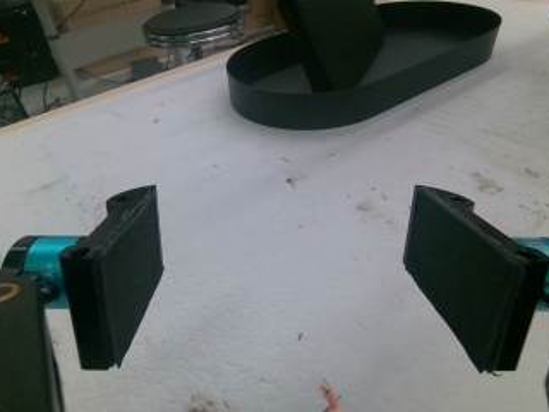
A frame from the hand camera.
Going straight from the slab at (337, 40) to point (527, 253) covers 294 millimetres.
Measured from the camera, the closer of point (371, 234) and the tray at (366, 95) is point (371, 234).
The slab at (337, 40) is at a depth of 322 millimetres.
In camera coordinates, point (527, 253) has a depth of 70 millimetres.
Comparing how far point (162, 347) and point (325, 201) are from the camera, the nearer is point (162, 347).
